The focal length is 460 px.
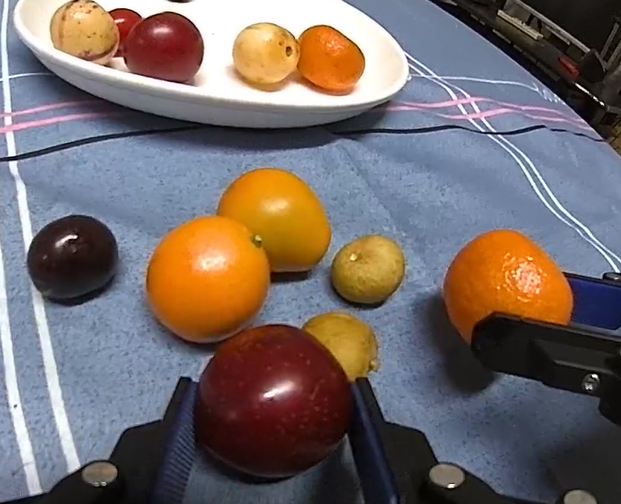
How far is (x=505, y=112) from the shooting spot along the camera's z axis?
1.115 ft

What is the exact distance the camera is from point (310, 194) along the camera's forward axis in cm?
16.3

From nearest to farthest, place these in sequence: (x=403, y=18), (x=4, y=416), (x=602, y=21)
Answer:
(x=4, y=416) < (x=403, y=18) < (x=602, y=21)

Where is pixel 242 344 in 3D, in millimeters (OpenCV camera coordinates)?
(-16, 22, 109)

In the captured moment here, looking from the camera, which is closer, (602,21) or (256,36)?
(256,36)

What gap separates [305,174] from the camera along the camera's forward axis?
21.5 cm

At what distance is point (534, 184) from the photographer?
285 mm

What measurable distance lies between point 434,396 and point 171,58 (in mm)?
191

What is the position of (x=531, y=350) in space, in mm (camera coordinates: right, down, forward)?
(65, 28, 120)

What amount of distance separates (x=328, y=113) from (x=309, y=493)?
0.546 ft

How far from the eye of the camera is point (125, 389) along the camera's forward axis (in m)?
0.124

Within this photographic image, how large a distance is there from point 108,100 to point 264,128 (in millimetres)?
82

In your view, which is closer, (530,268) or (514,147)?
(530,268)

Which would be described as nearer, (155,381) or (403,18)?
(155,381)

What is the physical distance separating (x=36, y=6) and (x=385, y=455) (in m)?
0.303

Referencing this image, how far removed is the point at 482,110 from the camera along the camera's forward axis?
1.074ft

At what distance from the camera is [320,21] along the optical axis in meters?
0.343

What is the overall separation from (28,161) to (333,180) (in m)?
0.142

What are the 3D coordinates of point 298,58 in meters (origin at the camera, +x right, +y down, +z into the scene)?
(-0.005, -0.113, 0.251)

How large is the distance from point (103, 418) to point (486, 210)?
0.214 meters

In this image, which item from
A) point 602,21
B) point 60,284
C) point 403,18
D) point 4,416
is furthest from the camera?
point 602,21

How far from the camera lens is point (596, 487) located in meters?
0.146

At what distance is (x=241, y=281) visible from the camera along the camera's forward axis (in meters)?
0.129
